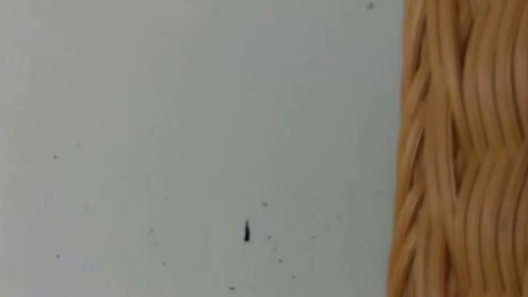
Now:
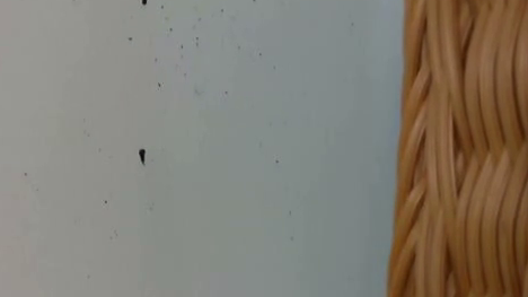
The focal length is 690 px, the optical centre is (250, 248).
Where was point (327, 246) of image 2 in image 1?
out of view
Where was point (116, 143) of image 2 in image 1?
out of view
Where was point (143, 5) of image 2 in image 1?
[246, 242]
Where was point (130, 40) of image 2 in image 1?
[232, 290]
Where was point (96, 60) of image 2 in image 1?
out of view
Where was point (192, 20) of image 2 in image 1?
[304, 243]
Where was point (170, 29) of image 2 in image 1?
[279, 262]
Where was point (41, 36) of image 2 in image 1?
out of view
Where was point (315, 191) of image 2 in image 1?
out of view
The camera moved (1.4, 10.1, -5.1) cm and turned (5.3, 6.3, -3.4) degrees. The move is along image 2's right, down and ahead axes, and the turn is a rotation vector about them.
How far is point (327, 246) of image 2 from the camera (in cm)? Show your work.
In image 1: out of view, so can't triangulate
Depth by eye ≈ 28.6 cm
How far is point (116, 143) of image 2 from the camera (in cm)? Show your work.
In image 1: out of view, so can't triangulate
Depth by eye ≈ 23.8 cm
